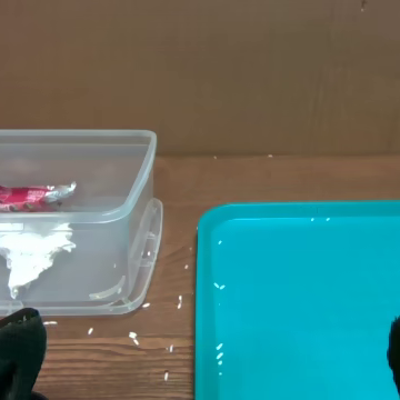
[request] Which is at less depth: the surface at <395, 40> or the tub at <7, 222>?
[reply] tub at <7, 222>
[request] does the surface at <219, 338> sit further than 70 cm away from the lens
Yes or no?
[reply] No
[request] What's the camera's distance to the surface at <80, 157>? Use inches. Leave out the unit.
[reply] 17.1
